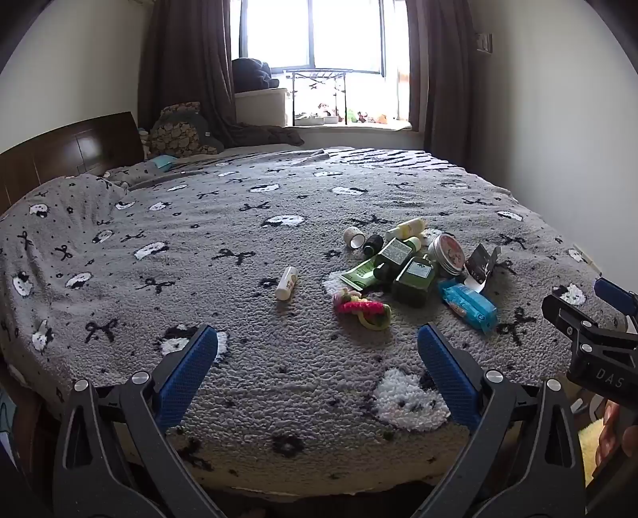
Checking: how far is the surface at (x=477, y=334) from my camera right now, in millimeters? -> About 244 millimeters
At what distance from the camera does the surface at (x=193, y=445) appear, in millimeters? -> About 164 millimeters
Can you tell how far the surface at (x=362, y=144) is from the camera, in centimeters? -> About 163.9 centimeters
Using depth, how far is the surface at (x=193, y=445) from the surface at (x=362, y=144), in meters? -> About 1.833 meters
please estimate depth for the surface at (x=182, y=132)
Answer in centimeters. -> About 131.8 centimeters
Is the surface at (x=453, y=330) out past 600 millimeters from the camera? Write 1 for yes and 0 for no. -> 0
